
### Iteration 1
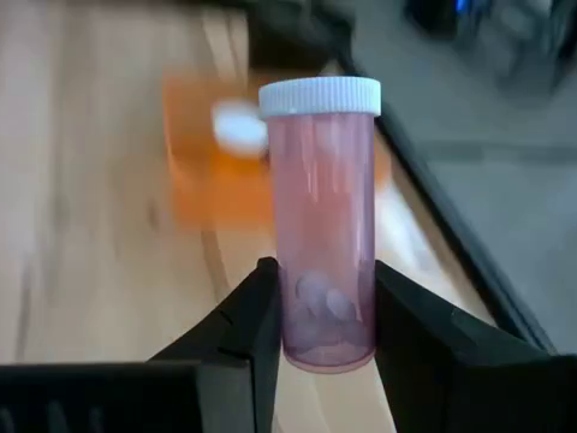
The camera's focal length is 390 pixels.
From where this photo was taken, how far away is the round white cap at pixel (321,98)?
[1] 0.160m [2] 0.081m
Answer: 2
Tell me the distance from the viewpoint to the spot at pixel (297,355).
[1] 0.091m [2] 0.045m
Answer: 1

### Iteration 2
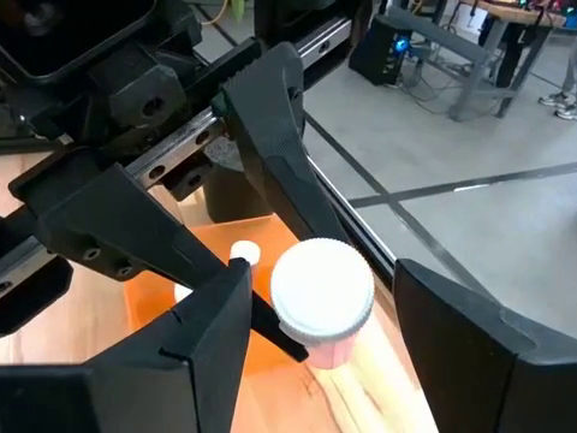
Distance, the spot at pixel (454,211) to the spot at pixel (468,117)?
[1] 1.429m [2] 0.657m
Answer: 1

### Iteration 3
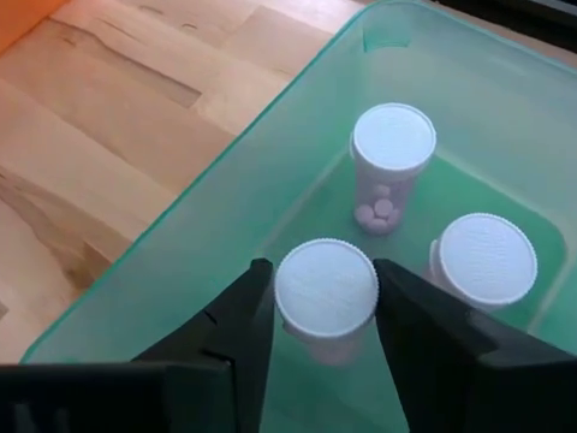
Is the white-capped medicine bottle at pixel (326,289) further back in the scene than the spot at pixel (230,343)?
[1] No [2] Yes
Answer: 2
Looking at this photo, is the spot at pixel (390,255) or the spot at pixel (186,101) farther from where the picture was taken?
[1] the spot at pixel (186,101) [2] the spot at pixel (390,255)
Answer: 1
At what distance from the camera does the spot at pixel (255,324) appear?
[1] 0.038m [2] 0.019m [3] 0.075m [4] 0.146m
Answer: 3
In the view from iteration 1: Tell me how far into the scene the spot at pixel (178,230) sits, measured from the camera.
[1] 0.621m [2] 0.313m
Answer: 2

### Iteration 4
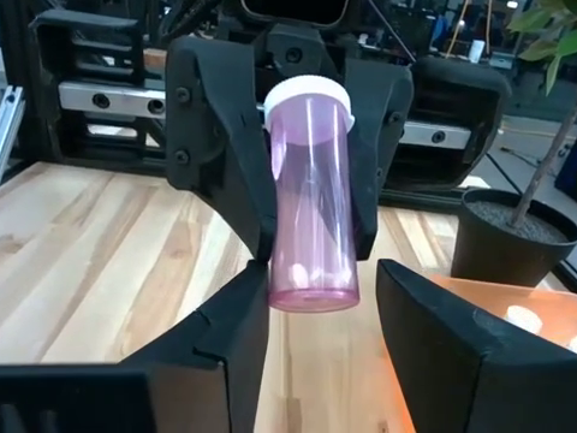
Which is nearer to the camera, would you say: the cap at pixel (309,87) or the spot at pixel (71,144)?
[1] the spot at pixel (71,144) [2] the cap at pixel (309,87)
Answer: 2
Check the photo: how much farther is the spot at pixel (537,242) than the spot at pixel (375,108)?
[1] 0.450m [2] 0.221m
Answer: 2
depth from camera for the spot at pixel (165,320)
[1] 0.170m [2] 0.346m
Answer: 2
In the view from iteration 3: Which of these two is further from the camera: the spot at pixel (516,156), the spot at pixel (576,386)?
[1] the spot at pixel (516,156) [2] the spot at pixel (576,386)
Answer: 1
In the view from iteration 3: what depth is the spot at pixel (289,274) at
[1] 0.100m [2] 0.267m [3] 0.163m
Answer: 1
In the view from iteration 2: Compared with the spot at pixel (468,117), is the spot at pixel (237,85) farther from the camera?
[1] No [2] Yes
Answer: 1
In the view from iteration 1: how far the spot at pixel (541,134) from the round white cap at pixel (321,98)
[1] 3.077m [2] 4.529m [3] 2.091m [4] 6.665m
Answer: 1
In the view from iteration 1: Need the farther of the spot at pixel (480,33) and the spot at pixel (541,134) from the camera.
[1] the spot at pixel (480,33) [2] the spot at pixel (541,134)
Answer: 1
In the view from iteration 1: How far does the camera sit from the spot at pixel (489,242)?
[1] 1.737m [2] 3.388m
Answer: 1
